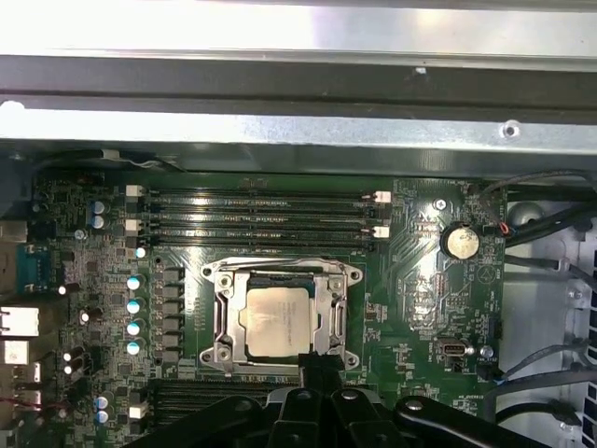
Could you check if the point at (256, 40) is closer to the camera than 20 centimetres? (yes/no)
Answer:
no
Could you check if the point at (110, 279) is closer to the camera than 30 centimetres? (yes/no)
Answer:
yes
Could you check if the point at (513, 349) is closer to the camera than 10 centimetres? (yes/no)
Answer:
no
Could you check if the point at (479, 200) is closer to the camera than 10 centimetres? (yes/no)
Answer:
no
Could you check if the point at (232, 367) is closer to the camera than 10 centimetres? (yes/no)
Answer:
no
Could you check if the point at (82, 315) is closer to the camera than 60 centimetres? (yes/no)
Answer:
yes
